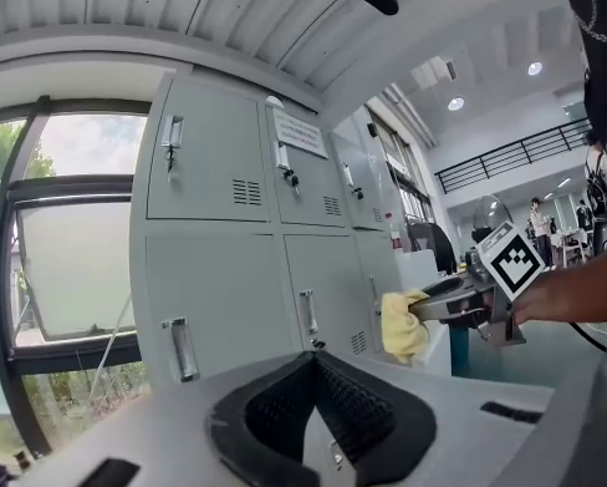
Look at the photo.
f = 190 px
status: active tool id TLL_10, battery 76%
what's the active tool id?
TLL_10
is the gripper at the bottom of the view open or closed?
its black jaws are spread apart towards the camera but meet at the tips, so it looks closed.
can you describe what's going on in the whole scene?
a bank of grey metal lockers stands next to a window, with keys hanging from some of the locks. on the right, an arm reaches in next to a gripper device with a black and white square marker, which is holding a yellow cloth near the lockers. behind that there's a big bright room with a railing up high and a few people in the distance.
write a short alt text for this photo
a wide-angle gripper view of grey metal lockers in a bright indoor space, with a second hand-held device beside them.
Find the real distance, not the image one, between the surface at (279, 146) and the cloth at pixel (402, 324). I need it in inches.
~21.9 inches
